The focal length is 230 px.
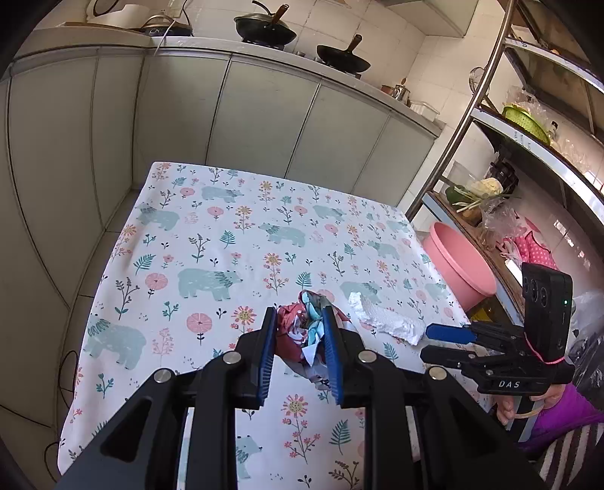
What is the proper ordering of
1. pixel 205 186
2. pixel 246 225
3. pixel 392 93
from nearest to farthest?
pixel 246 225
pixel 205 186
pixel 392 93

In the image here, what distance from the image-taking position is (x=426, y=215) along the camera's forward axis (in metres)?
1.17

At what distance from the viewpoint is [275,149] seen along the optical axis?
1.00 meters

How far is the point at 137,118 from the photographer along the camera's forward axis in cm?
68.7

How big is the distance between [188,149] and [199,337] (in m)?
0.99

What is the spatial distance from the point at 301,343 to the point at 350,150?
1159mm

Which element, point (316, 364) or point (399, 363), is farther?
point (399, 363)

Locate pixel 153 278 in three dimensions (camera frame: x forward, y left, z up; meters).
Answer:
(0.195, 0.144, -0.022)

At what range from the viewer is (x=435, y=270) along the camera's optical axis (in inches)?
15.07

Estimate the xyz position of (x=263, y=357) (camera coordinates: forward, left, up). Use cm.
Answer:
(7.9, 1.3, -3.7)

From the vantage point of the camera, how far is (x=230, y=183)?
14.03 inches

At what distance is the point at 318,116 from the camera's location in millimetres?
914

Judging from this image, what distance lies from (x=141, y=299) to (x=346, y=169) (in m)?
1.17

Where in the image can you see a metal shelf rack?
(533, 146)

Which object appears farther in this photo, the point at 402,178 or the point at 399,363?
the point at 402,178

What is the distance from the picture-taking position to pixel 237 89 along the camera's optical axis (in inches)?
29.45

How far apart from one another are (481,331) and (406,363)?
0.312 ft

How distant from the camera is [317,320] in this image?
4.53 inches
